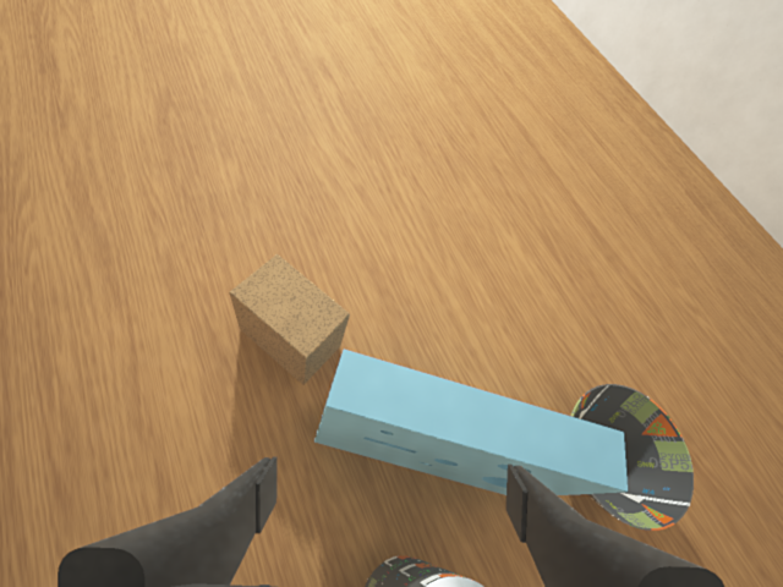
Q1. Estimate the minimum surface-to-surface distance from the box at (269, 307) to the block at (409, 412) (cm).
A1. 2.5

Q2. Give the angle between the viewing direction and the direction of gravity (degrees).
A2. 31

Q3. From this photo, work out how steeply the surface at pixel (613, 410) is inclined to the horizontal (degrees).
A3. 60

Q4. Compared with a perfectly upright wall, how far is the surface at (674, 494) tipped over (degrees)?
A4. 26

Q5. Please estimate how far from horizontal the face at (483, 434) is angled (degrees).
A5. 0

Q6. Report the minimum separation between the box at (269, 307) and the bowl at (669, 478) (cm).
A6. 20.5

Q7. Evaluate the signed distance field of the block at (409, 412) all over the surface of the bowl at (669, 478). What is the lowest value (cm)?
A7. 1.7

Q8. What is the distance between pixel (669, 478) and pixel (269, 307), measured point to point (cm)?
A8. 37.1

